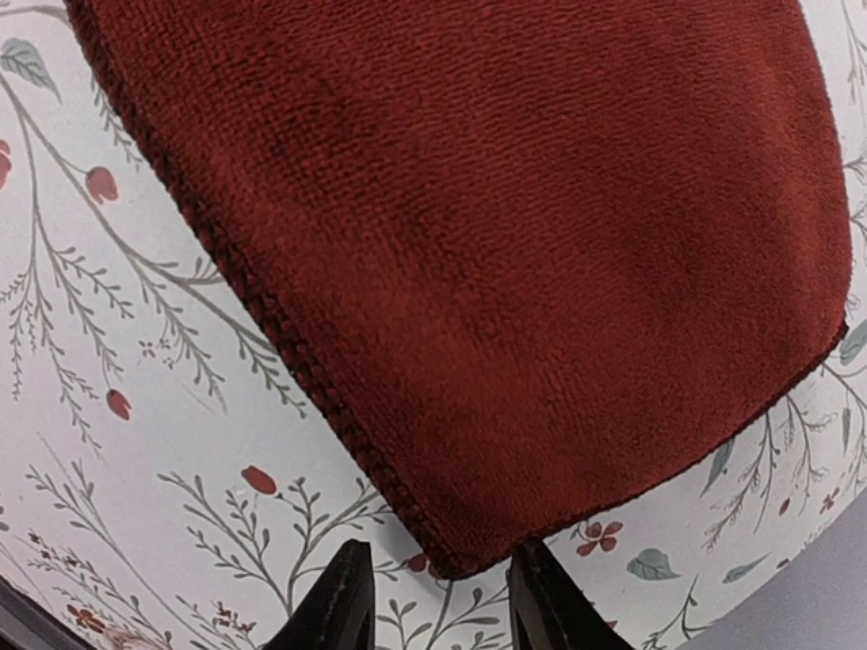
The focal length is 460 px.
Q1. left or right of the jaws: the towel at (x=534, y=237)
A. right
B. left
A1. A

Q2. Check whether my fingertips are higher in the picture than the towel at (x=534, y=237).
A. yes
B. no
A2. B

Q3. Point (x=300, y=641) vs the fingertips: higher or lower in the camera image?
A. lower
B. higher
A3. A

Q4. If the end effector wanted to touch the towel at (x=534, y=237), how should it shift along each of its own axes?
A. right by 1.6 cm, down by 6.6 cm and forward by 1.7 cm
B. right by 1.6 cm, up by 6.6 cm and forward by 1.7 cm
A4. B

